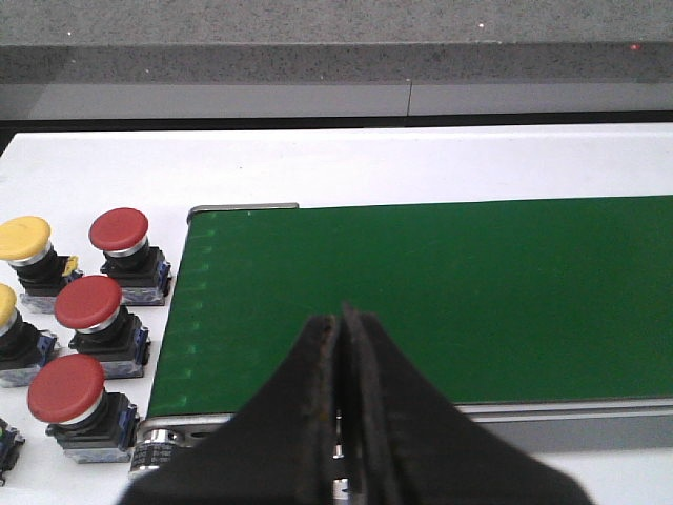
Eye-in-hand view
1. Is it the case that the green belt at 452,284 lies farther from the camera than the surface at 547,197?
No.
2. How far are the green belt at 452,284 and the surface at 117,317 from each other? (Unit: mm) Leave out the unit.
208
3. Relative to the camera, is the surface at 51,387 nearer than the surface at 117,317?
Yes.
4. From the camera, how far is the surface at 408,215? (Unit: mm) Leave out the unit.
362
